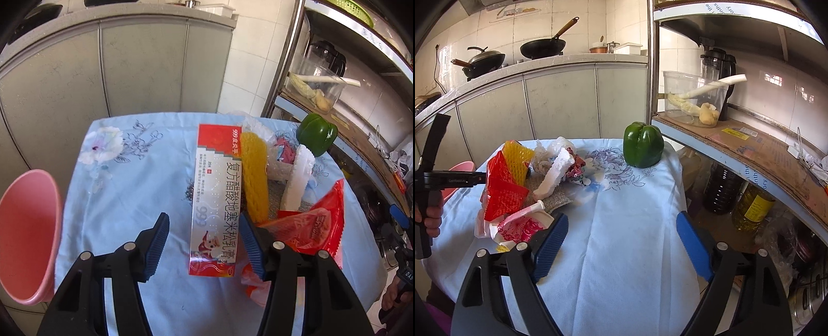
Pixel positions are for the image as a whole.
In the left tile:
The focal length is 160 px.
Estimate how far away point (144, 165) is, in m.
0.205
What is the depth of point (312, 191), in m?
0.224
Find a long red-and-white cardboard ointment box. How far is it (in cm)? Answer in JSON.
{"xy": [217, 200], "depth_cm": 12.6}
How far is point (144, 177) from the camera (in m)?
0.194
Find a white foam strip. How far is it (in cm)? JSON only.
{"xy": [299, 178], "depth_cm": 17.8}
